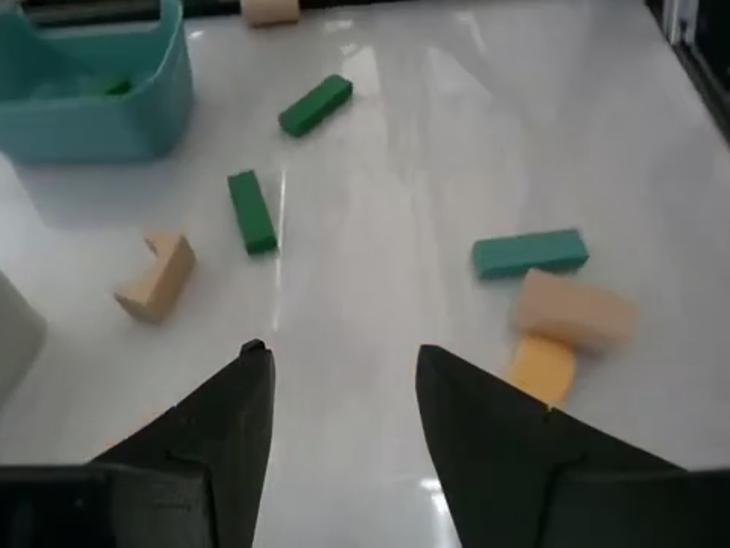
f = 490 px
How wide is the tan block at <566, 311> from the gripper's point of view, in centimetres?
3.7cm, roughly.
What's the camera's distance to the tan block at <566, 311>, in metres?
That's 0.296m.
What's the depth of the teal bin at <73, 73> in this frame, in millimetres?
523mm or so.
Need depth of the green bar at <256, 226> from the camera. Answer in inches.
Roughly 15.0in from the viewpoint.
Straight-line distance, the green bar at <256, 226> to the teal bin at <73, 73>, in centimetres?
Roughly 30.9cm in a straight line.
